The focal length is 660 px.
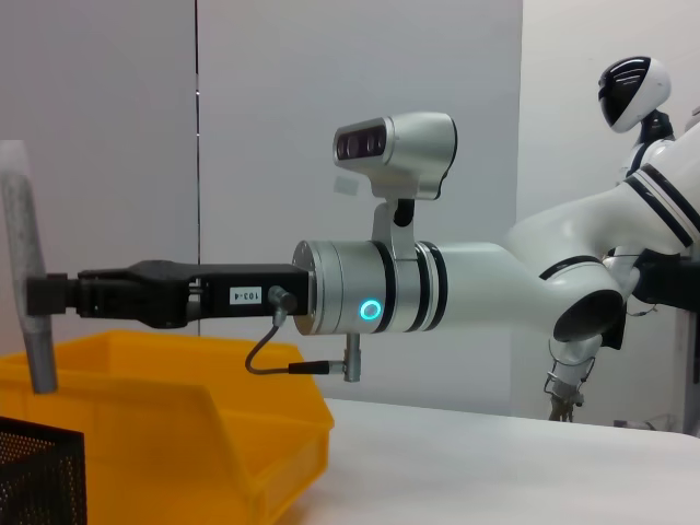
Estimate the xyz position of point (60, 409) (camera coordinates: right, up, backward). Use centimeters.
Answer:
(-19.4, -9.9, -46.2)

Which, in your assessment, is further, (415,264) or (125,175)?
(125,175)

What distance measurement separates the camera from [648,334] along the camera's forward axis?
215.7 centimetres

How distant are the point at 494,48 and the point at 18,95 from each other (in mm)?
507

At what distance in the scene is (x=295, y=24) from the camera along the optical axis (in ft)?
2.71

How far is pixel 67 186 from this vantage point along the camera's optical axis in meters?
0.64

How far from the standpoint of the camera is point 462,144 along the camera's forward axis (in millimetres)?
795

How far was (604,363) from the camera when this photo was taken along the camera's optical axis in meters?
2.20

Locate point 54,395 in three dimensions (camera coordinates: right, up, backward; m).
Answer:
(-0.198, -0.089, -0.461)

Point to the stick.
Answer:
[22, 230]

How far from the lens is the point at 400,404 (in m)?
0.82

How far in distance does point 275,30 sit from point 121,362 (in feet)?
1.52

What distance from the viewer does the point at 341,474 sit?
59.7cm

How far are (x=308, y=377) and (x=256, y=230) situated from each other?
0.36 metres

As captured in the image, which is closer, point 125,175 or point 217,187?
point 125,175

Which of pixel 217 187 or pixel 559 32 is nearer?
pixel 217 187

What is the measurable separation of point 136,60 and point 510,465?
0.57 m

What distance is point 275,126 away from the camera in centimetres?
84.5
